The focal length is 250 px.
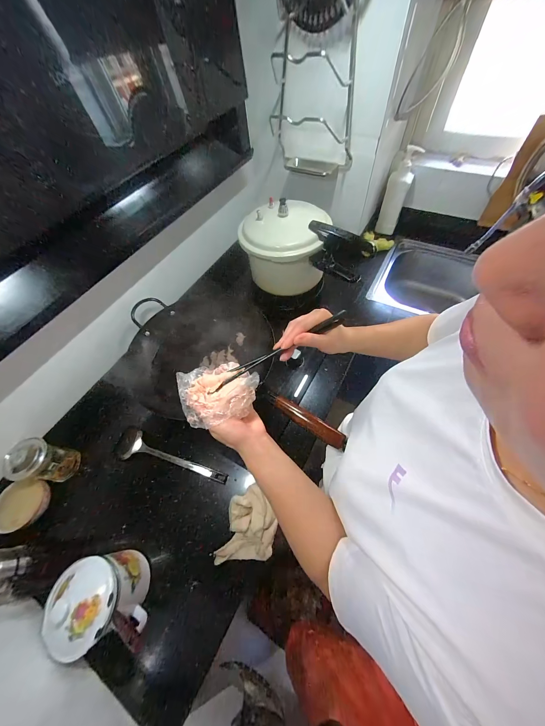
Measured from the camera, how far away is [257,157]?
822 mm

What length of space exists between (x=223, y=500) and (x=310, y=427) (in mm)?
294

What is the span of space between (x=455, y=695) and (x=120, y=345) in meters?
0.80

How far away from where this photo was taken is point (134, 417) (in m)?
0.66

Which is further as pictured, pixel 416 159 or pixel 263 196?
pixel 263 196

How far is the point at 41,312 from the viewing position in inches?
18.53

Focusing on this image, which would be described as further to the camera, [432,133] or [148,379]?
[432,133]

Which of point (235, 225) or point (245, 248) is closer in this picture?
point (245, 248)

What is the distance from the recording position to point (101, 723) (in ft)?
1.16

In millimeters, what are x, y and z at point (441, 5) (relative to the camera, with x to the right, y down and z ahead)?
(443, -935, 645)

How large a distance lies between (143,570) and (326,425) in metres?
0.47

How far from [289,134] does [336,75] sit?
0.519 ft

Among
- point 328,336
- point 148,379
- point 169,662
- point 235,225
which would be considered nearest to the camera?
point 328,336

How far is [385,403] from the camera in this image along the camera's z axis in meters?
0.33

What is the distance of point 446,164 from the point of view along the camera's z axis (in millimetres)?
841

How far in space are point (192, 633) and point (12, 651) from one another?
0.28 m

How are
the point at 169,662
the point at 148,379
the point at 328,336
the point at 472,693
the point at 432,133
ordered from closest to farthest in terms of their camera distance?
the point at 472,693, the point at 328,336, the point at 169,662, the point at 148,379, the point at 432,133

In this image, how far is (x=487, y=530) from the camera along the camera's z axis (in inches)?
6.08

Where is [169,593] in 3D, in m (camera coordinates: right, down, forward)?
(-0.212, 0.474, 0.508)

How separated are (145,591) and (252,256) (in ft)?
2.62

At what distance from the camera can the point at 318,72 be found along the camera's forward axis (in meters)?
0.61

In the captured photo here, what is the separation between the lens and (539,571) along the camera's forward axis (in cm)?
12.9

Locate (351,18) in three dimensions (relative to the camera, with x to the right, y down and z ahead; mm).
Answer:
(172, -749, 535)
